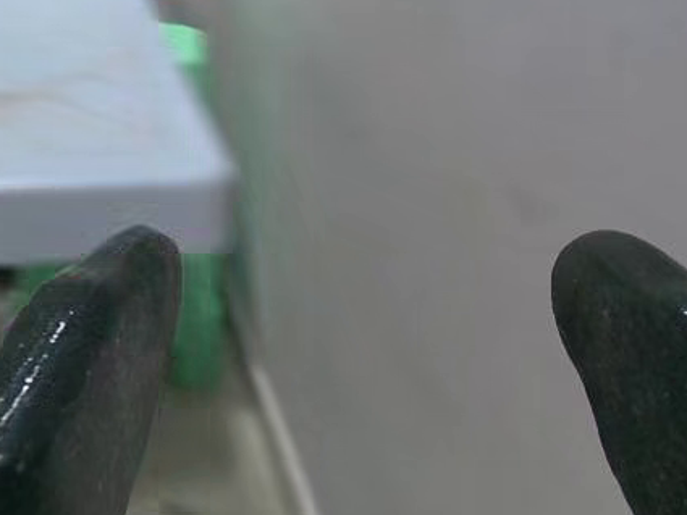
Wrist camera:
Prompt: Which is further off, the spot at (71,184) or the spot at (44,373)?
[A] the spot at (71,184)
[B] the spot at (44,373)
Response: [A] the spot at (71,184)

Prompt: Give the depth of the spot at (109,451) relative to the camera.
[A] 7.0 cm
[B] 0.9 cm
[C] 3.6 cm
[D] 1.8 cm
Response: [A] 7.0 cm

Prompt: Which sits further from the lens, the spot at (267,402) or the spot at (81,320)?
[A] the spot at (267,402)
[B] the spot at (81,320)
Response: [A] the spot at (267,402)

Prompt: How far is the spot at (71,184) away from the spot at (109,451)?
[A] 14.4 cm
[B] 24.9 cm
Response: [B] 24.9 cm

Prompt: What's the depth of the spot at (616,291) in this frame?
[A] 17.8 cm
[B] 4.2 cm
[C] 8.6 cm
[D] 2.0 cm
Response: [C] 8.6 cm

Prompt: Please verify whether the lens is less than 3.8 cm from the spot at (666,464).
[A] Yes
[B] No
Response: [B] No

